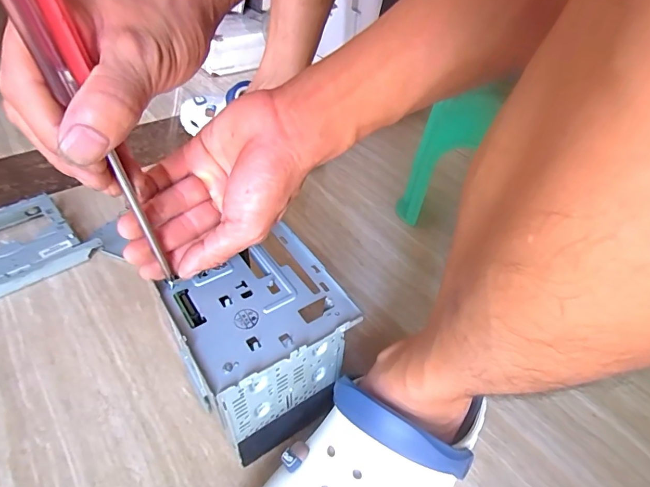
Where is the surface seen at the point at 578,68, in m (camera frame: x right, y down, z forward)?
(0.051, -0.035, 0.080)

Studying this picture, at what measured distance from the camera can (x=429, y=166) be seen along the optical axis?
1.787 feet

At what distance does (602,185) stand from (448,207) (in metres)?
0.561

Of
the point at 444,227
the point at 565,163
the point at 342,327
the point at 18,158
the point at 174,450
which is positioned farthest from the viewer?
the point at 18,158

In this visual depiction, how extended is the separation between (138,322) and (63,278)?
0.126 meters

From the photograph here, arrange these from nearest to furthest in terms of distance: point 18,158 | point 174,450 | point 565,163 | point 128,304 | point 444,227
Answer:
point 565,163 → point 174,450 → point 128,304 → point 444,227 → point 18,158

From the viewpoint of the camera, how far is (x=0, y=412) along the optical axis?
39.5 centimetres

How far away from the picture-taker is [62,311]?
0.477 m

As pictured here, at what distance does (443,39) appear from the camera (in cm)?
23.7

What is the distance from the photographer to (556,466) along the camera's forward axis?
0.361m

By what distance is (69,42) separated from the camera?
0.192 m

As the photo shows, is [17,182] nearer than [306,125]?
No

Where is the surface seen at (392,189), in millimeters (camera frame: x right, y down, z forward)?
(115, -90, 686)

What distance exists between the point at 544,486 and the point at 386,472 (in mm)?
174

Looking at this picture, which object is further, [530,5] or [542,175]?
[530,5]

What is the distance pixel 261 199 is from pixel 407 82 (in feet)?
0.380

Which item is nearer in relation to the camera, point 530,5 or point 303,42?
point 530,5

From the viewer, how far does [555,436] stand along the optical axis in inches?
15.16

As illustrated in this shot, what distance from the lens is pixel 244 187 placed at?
26.4 centimetres

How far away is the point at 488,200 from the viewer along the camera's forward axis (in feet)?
0.445

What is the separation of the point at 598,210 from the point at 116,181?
0.238m

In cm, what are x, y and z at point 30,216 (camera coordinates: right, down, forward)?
(-40.5, -3.6, 59.6)

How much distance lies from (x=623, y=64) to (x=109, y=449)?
0.444m
